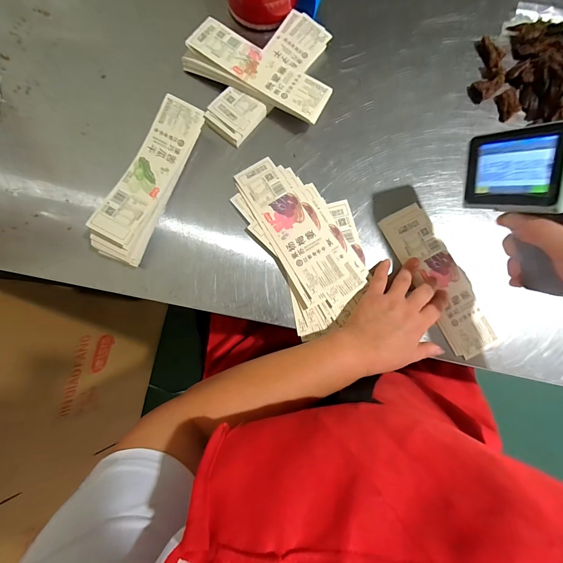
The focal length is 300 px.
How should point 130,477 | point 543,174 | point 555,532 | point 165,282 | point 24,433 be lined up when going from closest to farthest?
1. point 555,532
2. point 130,477
3. point 543,174
4. point 165,282
5. point 24,433

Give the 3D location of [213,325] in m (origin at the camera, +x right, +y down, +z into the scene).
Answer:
(-0.109, 0.071, 0.478)

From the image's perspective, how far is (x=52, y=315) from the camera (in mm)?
531

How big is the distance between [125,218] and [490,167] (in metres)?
0.359

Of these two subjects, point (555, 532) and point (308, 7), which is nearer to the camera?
point (555, 532)

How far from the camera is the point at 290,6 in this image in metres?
0.372

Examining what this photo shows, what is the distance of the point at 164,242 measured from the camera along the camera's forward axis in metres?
0.350

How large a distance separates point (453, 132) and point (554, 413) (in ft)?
1.815

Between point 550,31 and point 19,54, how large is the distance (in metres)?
0.638

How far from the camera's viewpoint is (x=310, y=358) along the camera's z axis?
0.953 ft

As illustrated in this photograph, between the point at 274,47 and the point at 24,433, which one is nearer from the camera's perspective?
the point at 274,47

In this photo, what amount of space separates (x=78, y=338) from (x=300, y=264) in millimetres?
500

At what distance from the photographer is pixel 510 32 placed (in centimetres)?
39.4

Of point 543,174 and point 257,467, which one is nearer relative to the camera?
point 257,467

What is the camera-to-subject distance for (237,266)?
0.363m

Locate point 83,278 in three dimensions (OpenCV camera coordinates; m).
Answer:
(-0.224, -0.003, 0.340)

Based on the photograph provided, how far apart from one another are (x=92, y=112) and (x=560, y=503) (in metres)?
0.521

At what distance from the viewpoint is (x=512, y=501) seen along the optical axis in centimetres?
15.0

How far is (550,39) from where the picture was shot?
1.231 feet

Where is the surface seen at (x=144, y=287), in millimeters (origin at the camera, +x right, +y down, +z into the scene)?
(-160, 7, 350)

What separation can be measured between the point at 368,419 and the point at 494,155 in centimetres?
24.9

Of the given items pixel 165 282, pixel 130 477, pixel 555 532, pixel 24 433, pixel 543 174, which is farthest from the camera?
pixel 24 433

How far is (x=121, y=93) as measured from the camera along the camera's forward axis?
0.357m
